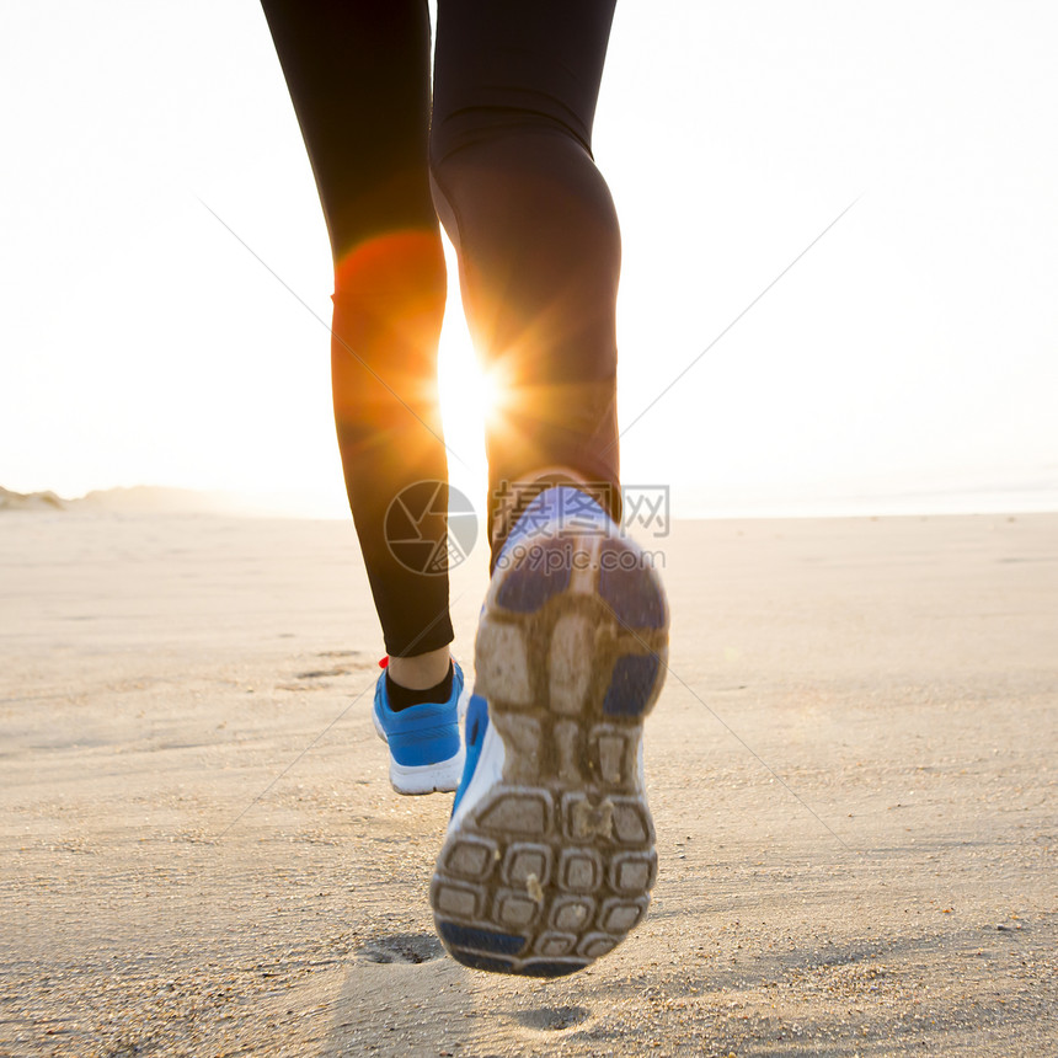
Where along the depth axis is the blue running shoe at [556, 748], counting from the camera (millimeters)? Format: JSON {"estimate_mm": 572}
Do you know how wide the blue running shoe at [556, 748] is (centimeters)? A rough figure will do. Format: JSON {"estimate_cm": 9}
